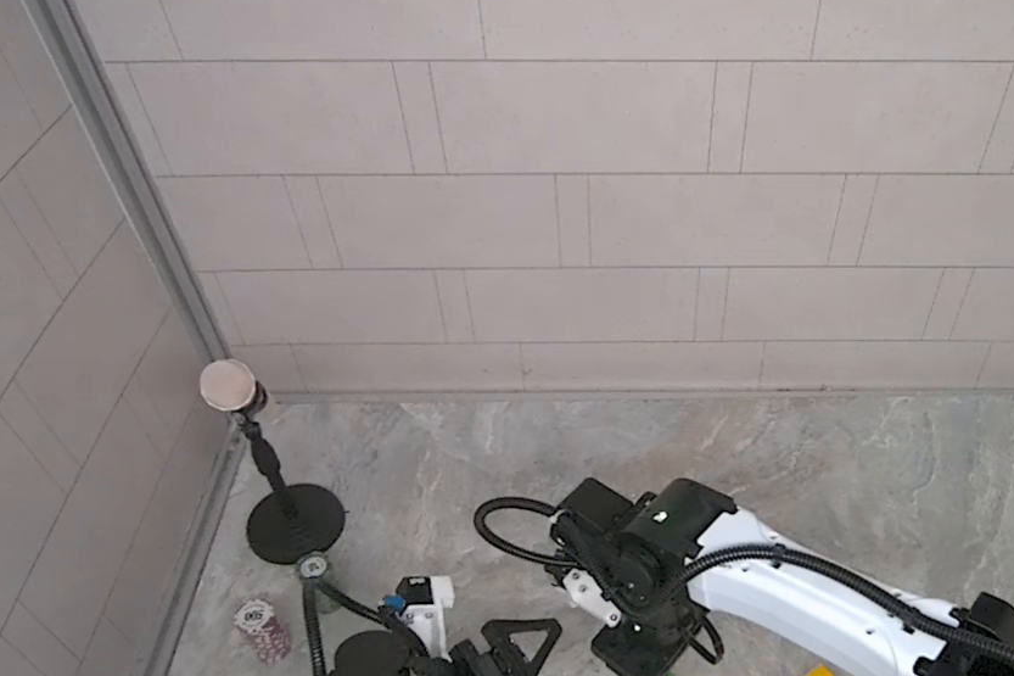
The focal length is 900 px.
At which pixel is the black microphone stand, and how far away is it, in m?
(301, 524), 1.060 m
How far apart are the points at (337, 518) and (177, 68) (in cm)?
50.4
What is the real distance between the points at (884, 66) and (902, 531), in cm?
51.6
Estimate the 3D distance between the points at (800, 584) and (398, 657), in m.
0.316
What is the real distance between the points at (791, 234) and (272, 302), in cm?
65.1
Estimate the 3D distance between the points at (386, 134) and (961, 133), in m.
0.619
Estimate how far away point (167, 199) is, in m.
1.009
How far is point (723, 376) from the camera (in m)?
1.214
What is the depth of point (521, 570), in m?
1.034
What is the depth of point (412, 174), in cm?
100.1
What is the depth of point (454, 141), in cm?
97.3
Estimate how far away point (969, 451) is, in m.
1.158
